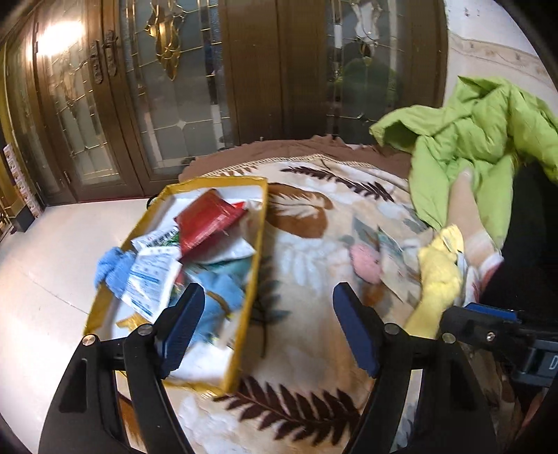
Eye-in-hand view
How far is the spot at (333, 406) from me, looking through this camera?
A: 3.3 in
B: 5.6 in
B: 5.6 in
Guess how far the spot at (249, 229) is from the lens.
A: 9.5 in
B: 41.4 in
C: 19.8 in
A: 9.5 in
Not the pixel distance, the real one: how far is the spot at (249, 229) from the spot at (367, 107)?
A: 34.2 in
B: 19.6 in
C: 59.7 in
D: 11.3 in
A: 34.2 in
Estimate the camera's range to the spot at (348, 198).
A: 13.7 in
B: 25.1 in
A: 13.7 in
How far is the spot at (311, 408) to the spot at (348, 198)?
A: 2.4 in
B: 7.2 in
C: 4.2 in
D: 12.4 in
D: 12.4 in
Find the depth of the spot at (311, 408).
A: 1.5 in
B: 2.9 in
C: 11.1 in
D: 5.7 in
D: 5.7 in
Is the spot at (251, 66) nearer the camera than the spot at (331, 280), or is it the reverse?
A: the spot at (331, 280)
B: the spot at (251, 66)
A: the spot at (331, 280)
